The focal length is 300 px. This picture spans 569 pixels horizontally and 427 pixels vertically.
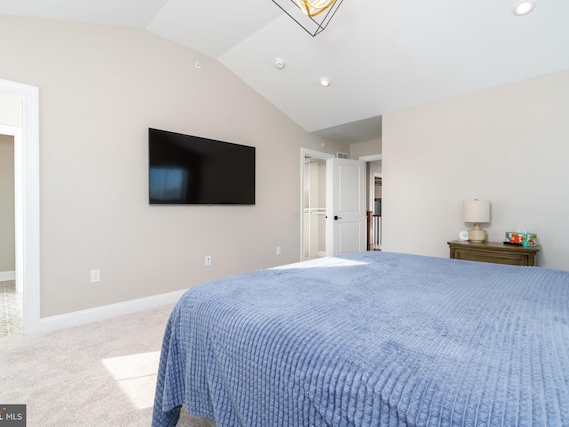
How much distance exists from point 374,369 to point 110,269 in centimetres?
279

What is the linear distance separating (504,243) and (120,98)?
13.1ft

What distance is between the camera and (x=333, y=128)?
469 centimetres

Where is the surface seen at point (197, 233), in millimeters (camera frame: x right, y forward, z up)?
(-1008, 3447, -230)

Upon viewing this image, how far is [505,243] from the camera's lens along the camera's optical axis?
3.02 m

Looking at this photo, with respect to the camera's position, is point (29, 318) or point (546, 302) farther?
point (29, 318)

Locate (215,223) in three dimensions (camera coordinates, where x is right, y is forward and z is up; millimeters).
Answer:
(-840, 3624, -121)

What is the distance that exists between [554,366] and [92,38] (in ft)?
11.8

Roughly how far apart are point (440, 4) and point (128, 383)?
355 cm

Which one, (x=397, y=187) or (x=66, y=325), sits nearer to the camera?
(x=66, y=325)

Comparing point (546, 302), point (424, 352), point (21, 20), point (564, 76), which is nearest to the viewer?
point (424, 352)

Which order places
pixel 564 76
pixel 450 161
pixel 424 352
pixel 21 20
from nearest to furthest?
pixel 424 352, pixel 21 20, pixel 564 76, pixel 450 161

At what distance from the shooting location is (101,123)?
2715mm

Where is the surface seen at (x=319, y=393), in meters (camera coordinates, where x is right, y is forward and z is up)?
(0.09, 0.75, -0.44)

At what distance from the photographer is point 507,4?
7.76 feet

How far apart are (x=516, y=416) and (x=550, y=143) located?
10.8 feet

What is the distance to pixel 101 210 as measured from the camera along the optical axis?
2722 mm

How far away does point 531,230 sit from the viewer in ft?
9.83

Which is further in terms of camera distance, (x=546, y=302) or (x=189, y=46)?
(x=189, y=46)

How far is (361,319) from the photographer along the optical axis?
95cm

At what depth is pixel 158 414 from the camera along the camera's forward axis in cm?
123

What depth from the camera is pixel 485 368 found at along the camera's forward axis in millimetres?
675

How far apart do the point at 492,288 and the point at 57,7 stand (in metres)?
3.43
